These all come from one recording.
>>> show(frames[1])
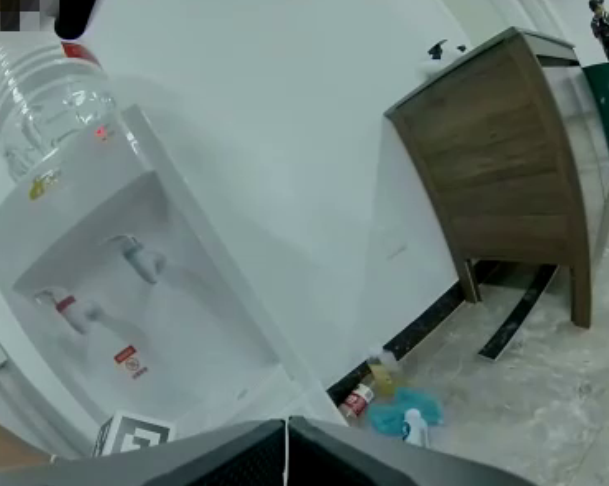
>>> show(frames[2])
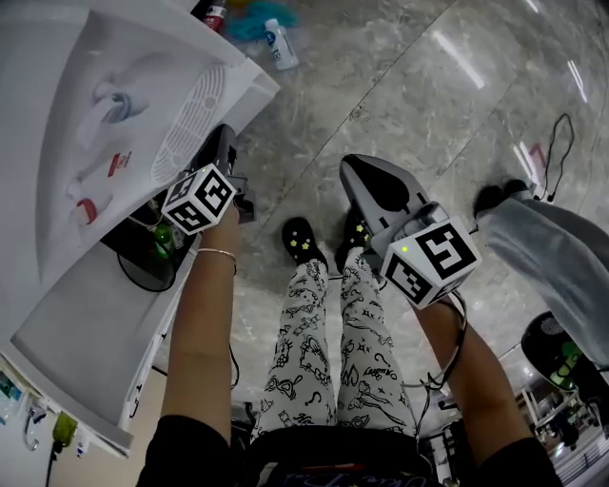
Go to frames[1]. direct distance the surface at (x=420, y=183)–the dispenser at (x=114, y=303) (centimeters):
86.0
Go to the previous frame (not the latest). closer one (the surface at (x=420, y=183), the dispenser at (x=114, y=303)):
dispenser at (x=114, y=303)
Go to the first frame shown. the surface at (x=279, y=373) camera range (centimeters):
29.3
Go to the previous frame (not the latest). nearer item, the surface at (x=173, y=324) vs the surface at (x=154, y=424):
surface at (x=154, y=424)
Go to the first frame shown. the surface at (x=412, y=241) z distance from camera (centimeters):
77.5
